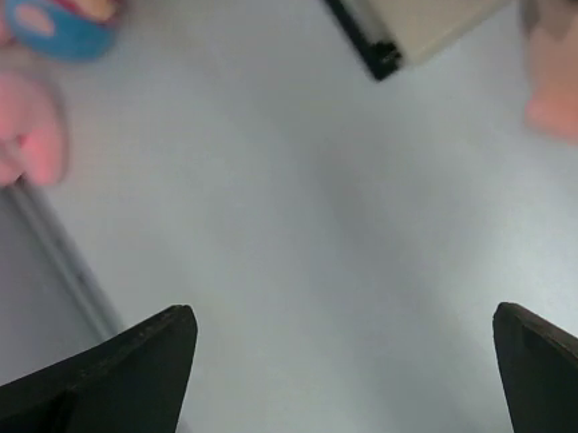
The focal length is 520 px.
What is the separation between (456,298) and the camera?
40.2 cm

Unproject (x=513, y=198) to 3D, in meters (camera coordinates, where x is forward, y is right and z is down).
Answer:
(0.386, 0.171, -0.014)

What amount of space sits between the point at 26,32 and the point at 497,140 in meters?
0.374

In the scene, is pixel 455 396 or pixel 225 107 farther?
pixel 225 107

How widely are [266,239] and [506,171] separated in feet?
0.659

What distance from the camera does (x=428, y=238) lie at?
0.407m

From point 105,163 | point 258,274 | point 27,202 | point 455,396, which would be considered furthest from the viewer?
point 27,202

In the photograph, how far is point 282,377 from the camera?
44.8 cm

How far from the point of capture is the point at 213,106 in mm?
458

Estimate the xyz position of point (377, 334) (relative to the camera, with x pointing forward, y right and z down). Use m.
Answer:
(0.422, 0.073, 0.098)

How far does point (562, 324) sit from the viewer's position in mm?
378

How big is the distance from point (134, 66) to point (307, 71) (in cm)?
15.7

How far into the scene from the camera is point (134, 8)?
47.7 cm

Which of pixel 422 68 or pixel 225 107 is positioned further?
pixel 225 107

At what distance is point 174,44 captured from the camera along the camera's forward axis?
466 millimetres

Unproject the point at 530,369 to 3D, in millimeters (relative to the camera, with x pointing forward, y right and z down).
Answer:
(113, 55, 35)

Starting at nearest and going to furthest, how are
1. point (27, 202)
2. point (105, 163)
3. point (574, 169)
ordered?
point (574, 169)
point (105, 163)
point (27, 202)

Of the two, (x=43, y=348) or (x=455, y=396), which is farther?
(x=43, y=348)

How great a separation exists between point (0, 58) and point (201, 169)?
227 millimetres

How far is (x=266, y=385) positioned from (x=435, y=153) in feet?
0.800

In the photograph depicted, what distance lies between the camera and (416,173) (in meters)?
0.408

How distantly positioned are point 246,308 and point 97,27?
0.259 metres

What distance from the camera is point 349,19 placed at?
39.0 centimetres
